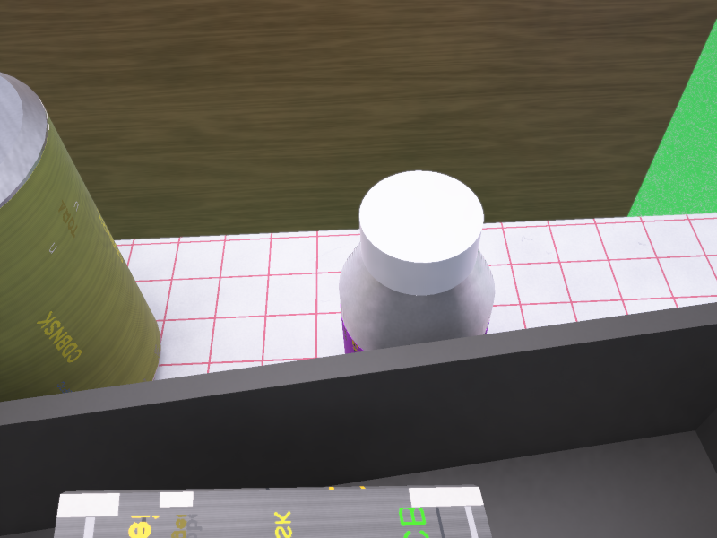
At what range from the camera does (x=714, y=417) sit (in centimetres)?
19.9

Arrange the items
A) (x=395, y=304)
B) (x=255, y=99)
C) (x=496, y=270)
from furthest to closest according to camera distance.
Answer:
1. (x=255, y=99)
2. (x=496, y=270)
3. (x=395, y=304)

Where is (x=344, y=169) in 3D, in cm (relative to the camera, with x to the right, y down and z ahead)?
(-1.6, -11.3, 71.9)

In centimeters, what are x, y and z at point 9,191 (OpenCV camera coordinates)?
(-8.0, -1.8, 14.3)

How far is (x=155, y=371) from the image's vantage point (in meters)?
0.229

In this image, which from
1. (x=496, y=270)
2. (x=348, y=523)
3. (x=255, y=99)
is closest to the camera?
(x=348, y=523)

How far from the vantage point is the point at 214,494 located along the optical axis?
0.121 metres

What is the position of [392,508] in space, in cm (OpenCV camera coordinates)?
(0.7, 5.0, 13.2)

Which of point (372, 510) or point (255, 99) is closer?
point (372, 510)

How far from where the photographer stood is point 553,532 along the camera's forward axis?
193mm

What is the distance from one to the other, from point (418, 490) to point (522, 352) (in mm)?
41

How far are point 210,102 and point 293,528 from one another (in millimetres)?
579

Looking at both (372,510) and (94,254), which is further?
(94,254)

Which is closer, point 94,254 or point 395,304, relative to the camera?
point 395,304

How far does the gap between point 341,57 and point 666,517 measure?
0.508m

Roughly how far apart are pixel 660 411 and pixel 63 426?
16.8cm

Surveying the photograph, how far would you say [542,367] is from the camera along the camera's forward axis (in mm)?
158

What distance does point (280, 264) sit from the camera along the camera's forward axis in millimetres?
264

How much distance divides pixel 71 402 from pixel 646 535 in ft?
0.552

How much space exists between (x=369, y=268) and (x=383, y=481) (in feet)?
0.274

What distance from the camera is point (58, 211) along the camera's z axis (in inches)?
6.33

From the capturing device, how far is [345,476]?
0.652 feet

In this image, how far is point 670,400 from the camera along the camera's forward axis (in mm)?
187
